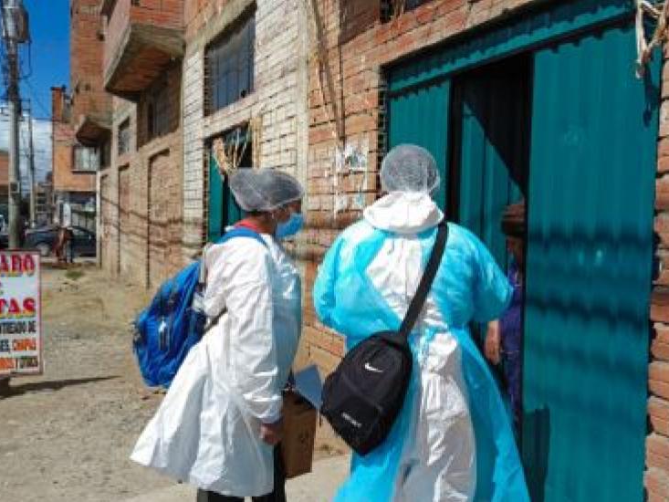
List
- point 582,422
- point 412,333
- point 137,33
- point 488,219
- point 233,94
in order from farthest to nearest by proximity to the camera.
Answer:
point 137,33 > point 233,94 > point 488,219 > point 582,422 > point 412,333

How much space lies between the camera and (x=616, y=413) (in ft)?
10.2

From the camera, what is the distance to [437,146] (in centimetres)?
473

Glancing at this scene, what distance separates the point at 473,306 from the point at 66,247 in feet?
81.6

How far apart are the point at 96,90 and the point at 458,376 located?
20702mm

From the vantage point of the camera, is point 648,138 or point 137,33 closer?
point 648,138

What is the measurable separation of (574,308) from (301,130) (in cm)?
363

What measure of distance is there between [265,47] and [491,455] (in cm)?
565

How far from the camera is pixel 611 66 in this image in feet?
10.4

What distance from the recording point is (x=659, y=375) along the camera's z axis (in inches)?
111

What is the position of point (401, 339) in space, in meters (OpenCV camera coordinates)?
(0.23, 0.31, 2.56)

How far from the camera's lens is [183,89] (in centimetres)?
1128

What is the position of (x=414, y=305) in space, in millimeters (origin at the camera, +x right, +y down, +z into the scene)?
(285, 192, 2617)

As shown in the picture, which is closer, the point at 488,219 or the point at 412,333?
the point at 412,333

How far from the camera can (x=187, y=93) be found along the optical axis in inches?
435

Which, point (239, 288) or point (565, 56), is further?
point (565, 56)

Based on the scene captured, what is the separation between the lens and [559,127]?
3.53 meters

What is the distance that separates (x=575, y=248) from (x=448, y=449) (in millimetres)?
1278

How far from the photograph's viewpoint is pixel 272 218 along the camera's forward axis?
310 centimetres

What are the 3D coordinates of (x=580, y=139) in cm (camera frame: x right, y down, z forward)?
(113, -51, 338)

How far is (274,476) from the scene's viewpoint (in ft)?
10.3

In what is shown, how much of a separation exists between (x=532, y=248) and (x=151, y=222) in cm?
1103

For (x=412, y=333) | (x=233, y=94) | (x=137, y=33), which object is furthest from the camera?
(x=137, y=33)
